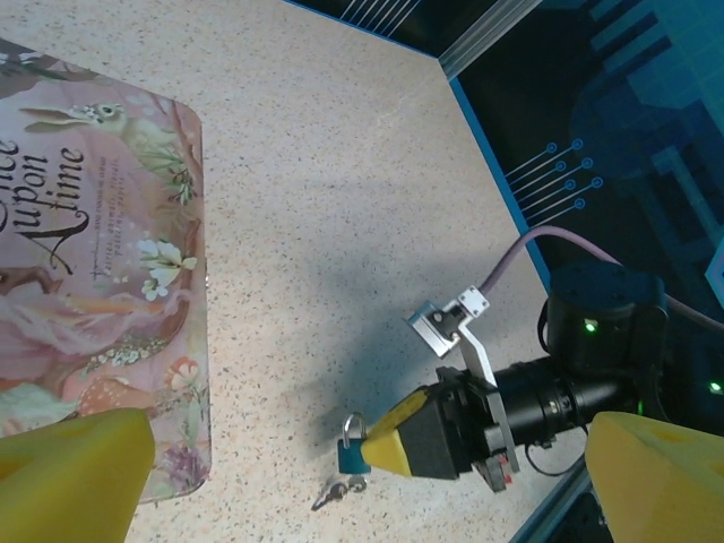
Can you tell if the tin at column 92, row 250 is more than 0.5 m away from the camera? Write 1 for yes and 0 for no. 0
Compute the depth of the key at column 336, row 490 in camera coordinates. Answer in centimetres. 35.2 cm.
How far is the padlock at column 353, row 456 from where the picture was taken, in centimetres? 33.0 cm.
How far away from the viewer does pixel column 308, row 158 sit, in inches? 19.2 in.
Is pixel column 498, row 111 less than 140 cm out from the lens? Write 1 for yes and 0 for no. 1
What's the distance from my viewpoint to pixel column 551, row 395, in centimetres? 31.3 cm.
